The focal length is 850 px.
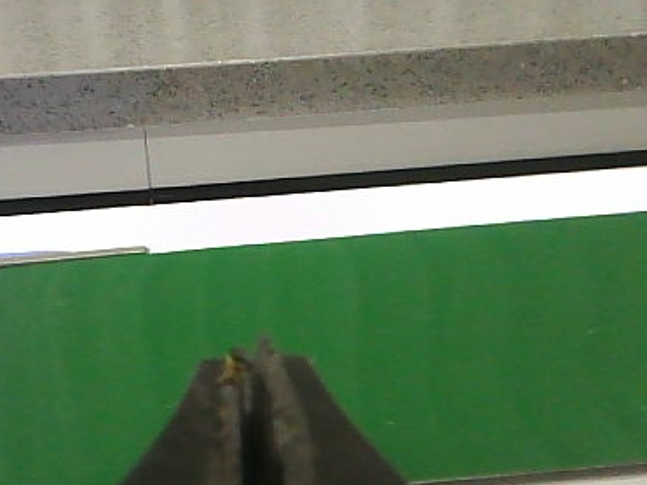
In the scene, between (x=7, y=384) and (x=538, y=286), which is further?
(x=538, y=286)

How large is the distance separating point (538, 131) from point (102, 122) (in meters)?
0.29

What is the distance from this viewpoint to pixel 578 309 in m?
0.33

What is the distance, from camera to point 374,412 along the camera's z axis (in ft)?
0.93

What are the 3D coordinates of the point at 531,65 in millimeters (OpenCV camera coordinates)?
(130, -112, 554)

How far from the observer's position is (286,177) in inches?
22.58

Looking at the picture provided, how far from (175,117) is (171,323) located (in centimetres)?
23.6

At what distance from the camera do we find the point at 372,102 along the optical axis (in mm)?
551

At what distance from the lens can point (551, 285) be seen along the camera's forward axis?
34.7cm

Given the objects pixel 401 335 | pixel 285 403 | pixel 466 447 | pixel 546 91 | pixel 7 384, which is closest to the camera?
pixel 285 403

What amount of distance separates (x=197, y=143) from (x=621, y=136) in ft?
0.93

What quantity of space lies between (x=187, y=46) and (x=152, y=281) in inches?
9.63

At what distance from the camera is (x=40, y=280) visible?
0.35 metres

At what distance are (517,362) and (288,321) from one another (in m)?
0.08

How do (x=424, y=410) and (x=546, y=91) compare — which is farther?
(x=546, y=91)

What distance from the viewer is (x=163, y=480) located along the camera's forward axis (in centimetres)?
8.4

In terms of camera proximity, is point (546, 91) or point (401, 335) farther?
point (546, 91)

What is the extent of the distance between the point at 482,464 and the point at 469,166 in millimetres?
351

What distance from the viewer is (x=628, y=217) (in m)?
0.39

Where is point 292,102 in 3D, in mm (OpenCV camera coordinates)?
(-20, -89, 541)

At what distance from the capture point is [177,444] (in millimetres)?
93

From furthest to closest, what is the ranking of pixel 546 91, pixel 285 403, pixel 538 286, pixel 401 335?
pixel 546 91 → pixel 538 286 → pixel 401 335 → pixel 285 403

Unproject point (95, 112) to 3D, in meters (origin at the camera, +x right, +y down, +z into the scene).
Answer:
(-0.142, -0.081, 0.522)
